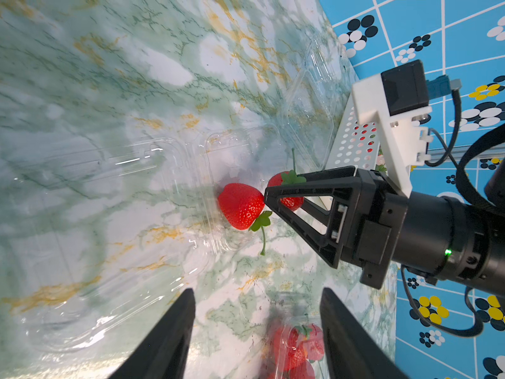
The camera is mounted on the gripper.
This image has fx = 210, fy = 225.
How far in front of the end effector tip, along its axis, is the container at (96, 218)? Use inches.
About 2.1 inches along the axis.
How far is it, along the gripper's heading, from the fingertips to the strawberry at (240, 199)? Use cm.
10.5 centimetres or so.
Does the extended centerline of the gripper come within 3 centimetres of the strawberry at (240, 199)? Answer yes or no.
Yes.
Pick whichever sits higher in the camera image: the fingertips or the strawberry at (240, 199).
The strawberry at (240, 199) is higher in the camera image.
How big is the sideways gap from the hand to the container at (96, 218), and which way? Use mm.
Estimate: 104 millimetres left.
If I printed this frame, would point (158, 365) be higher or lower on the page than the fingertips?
In the frame, point (158, 365) appears lower than the fingertips.
